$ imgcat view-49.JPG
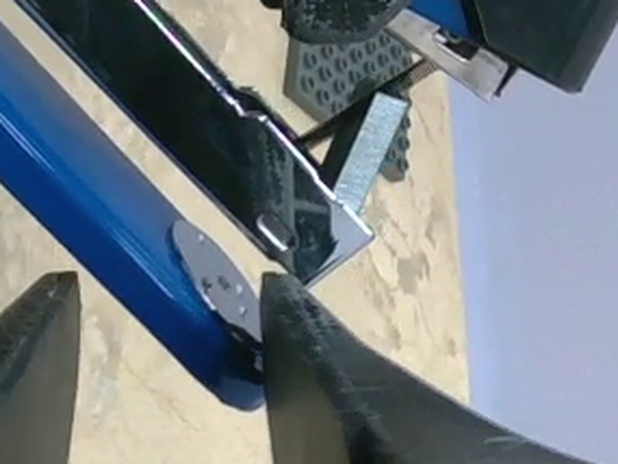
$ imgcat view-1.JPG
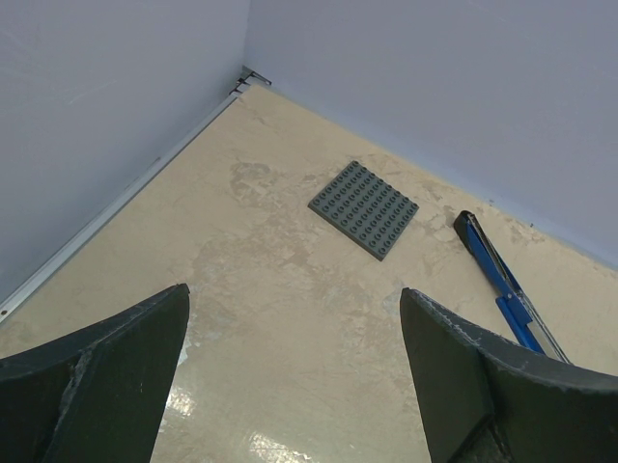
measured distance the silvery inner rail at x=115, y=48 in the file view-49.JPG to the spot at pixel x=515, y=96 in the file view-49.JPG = 0.610m
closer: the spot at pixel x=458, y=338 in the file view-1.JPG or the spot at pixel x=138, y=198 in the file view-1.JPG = The spot at pixel x=458, y=338 in the file view-1.JPG
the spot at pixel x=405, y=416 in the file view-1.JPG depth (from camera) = 0.403m
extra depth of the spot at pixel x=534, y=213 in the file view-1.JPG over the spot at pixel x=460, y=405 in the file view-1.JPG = 0.568m
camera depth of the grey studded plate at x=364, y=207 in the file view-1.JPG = 0.547m
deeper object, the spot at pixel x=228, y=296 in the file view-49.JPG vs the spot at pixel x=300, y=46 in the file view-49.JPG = The spot at pixel x=300, y=46 in the file view-49.JPG
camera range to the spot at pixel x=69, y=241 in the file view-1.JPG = 0.417m
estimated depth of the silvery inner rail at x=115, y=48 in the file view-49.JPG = 0.121m
